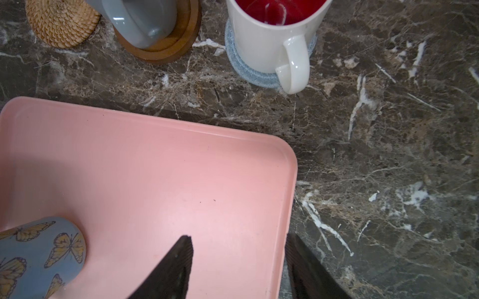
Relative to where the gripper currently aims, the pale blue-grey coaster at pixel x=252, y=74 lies 1.8 centimeters to the right and 7.2 centimeters up.
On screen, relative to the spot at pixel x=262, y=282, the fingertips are higher.
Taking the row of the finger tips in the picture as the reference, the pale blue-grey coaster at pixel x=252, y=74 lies above it.
